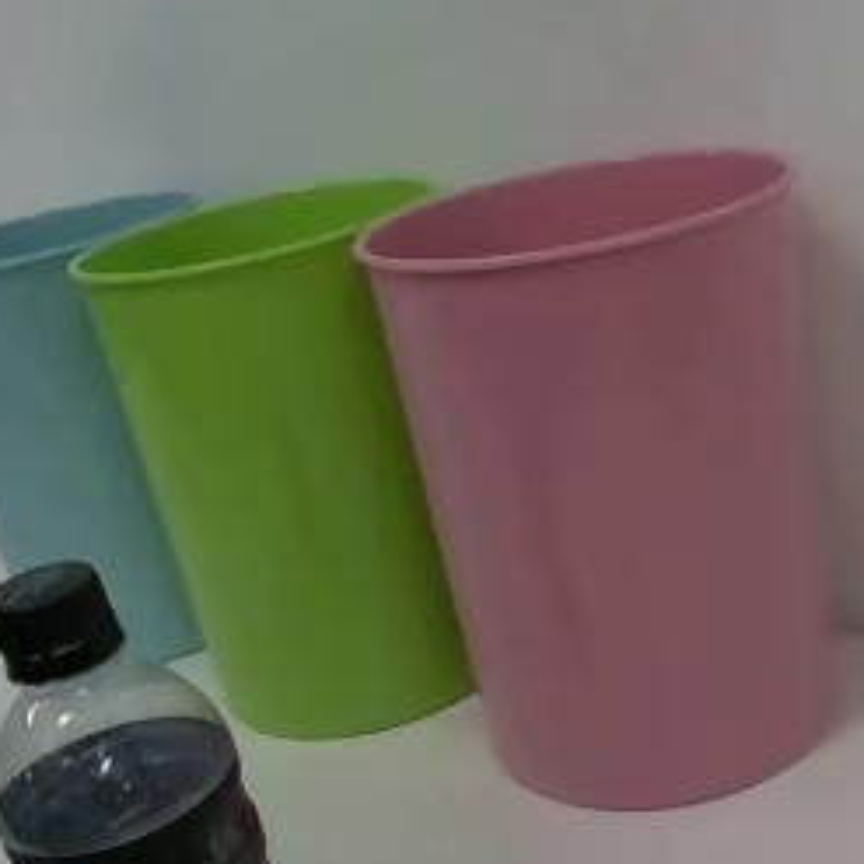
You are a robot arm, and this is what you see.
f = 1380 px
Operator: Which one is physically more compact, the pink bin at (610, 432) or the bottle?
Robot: the bottle
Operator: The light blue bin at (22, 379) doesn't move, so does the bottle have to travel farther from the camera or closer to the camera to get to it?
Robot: farther
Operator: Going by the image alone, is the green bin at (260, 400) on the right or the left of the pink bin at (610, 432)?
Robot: left
